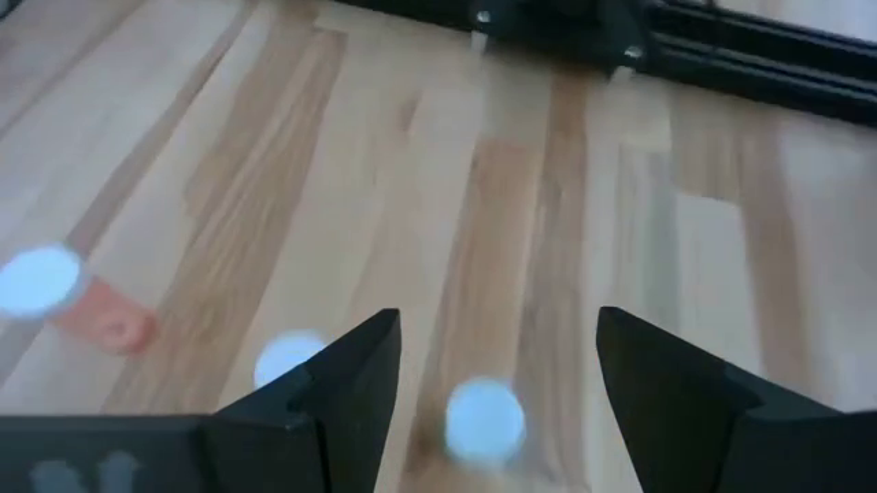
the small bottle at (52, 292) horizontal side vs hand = left
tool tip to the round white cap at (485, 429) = 56 millimetres
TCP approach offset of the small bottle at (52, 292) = 40 millimetres
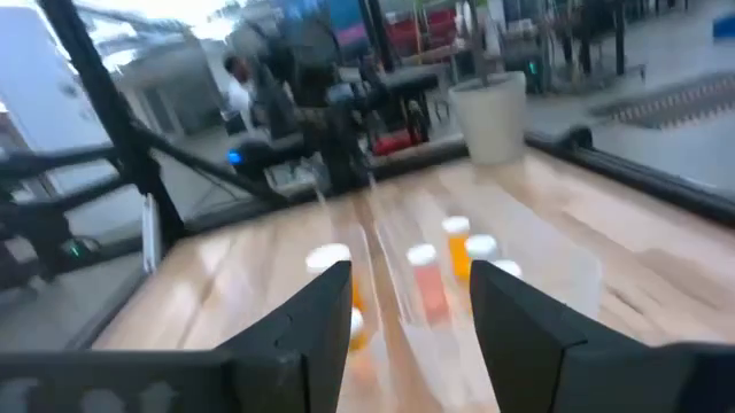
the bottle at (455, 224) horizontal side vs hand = right
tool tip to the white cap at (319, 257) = 293 millimetres
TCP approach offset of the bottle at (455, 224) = 264 millimetres
